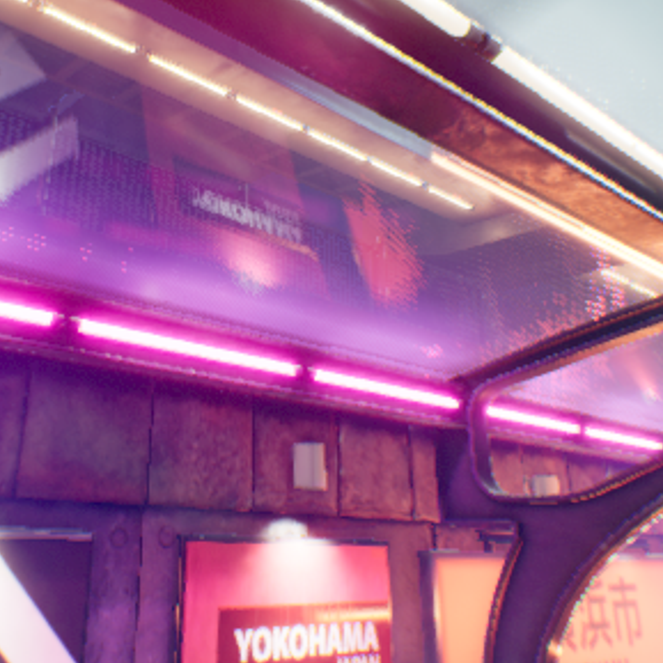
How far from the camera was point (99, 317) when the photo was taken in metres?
5.17

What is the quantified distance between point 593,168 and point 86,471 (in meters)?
4.33

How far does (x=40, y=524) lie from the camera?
563 centimetres

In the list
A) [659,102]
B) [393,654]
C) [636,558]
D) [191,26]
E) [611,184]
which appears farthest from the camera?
[659,102]

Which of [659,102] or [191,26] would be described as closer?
[191,26]

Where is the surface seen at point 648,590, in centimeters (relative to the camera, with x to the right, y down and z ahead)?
(436, 357, 1223)

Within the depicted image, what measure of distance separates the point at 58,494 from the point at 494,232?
64.6 ft

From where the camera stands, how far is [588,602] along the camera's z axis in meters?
10.9

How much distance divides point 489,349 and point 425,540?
9.96 feet

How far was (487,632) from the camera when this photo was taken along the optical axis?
25.5 ft

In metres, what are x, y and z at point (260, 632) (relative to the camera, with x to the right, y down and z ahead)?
(-0.70, 2.59, 6.92)

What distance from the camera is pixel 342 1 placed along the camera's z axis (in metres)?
2.83

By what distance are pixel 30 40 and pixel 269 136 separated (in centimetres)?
643

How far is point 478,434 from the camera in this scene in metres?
8.24

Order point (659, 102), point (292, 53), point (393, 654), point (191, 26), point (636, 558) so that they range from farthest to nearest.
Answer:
point (659, 102) → point (191, 26) → point (636, 558) → point (393, 654) → point (292, 53)

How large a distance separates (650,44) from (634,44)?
1.06 meters

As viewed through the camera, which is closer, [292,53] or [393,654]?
[292,53]

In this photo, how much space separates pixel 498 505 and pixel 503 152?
16.7 feet

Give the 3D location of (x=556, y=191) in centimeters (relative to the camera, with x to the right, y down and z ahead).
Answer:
(113, -76, 402)

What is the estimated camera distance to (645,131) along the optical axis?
18840mm

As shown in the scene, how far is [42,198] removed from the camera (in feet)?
21.1

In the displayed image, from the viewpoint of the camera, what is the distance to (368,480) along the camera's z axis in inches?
335

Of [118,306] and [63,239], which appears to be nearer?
[118,306]
